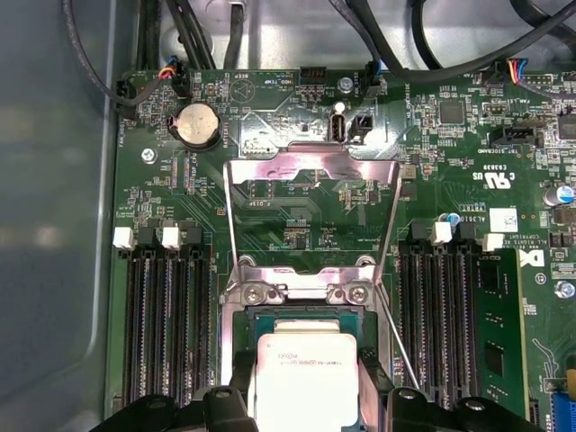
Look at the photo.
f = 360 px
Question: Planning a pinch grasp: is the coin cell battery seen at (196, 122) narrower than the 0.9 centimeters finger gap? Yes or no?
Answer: no

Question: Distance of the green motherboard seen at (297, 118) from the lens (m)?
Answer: 0.173 meters

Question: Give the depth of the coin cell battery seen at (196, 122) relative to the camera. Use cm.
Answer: 16.7 centimeters

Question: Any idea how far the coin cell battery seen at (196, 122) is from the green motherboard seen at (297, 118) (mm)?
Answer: 48 millimeters

